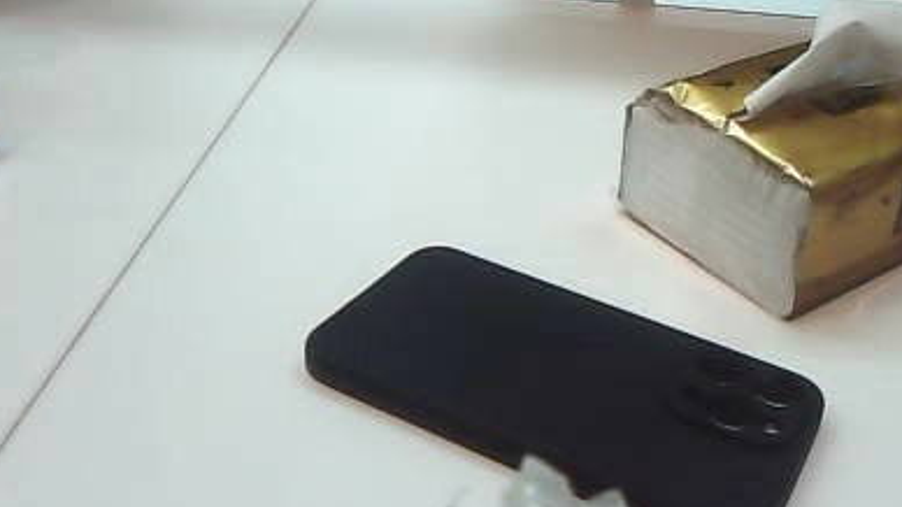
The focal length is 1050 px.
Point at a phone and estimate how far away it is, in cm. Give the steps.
Location: (512, 363)
Edges: (358, 297), (793, 480)
Apparent size = √((793 − 358)² + (480 − 297)²) = 472 px
Physical size ≈ 16.0 cm
Distance = focal length × physical size / apparent size = 1050 × 16.0 / 472 = 35.6 cm
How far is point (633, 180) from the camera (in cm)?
44.3
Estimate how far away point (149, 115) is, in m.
0.502
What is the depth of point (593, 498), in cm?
30.7
